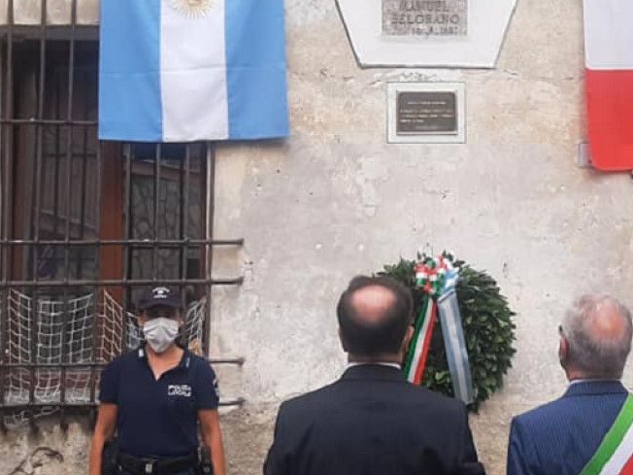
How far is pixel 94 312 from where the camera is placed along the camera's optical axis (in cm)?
575

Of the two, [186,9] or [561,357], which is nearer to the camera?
[561,357]

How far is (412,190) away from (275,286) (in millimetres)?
936

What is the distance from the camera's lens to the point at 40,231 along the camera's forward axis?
5.91 m

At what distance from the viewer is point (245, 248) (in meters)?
5.64

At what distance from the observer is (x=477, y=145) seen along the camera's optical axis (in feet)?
18.6

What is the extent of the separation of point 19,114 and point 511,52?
9.51 feet

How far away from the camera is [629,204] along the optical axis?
18.4ft

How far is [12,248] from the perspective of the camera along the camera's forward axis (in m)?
5.89

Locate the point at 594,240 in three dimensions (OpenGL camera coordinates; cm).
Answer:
(158, -2, -562)

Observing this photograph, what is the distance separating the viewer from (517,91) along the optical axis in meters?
5.69

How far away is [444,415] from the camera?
2.73 metres

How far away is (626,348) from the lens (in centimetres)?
294

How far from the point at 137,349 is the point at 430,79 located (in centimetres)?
226

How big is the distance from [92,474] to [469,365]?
197 cm

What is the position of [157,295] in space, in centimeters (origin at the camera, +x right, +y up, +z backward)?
(-72, -27, -464)

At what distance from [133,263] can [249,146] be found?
0.97 metres

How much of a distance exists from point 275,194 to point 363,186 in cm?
50

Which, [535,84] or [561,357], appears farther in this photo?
[535,84]

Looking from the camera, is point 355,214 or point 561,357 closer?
point 561,357

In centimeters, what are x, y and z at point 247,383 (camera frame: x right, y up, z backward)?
(-38, -80, -559)
